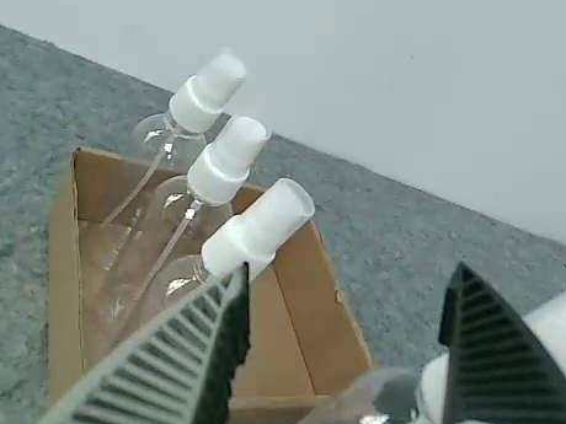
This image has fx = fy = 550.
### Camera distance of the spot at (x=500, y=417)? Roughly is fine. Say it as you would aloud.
seventy-five millimetres

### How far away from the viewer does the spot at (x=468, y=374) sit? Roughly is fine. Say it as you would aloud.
eighty-five millimetres

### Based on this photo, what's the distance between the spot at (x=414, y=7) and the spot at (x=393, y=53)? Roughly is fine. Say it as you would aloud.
fifty millimetres

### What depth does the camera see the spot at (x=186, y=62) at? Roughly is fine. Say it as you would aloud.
five hundred fifty-three millimetres

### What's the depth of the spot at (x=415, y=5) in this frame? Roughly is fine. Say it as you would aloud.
five hundred twenty-one millimetres

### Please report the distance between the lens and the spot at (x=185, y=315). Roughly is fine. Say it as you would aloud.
one hundred nine millimetres

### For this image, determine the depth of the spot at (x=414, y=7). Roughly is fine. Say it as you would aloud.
five hundred twenty-two millimetres

